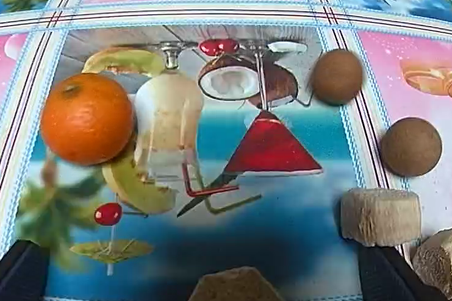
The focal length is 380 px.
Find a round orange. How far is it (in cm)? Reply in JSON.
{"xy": [85, 117], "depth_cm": 11.2}
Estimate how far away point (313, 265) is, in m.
0.108
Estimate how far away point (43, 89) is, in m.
0.149
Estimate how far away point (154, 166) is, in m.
0.129
